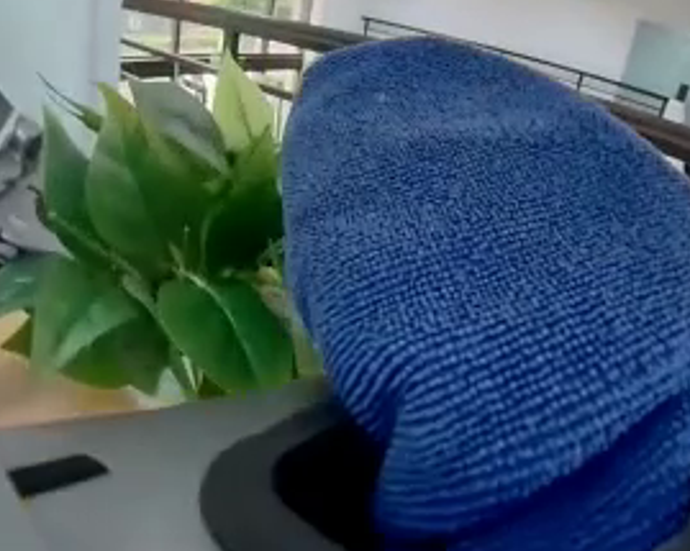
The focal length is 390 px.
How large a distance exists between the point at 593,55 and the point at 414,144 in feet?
19.494

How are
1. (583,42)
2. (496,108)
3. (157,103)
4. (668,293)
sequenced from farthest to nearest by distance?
1. (583,42)
2. (157,103)
3. (496,108)
4. (668,293)

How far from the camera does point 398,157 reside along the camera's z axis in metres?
0.082

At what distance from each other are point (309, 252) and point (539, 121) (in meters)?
0.060

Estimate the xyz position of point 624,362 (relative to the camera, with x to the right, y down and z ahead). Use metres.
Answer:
(0.045, 0.017, 0.055)

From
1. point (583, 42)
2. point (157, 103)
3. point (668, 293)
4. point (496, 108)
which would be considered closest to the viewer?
point (668, 293)

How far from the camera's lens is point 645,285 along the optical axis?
56mm

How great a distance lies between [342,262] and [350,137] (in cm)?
3.1

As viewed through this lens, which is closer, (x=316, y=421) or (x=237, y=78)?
(x=316, y=421)

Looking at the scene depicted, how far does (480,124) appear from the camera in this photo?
7.7cm

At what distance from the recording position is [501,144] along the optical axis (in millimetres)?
73

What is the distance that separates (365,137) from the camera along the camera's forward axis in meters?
0.088

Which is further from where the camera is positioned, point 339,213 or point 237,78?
point 237,78

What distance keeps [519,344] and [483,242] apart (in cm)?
2.0

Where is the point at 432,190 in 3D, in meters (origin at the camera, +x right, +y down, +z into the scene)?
(0.017, -0.017, 0.076)

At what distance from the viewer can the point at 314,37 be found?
104.9 centimetres

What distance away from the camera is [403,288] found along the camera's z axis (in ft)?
0.241

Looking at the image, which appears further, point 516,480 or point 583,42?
point 583,42

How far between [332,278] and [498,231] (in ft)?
0.116

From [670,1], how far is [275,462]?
19.669 ft

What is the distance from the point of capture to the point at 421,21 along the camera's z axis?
5.040 metres

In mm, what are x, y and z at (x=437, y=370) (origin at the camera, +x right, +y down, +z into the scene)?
(15, 17, 67)

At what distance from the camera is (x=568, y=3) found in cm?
381.4
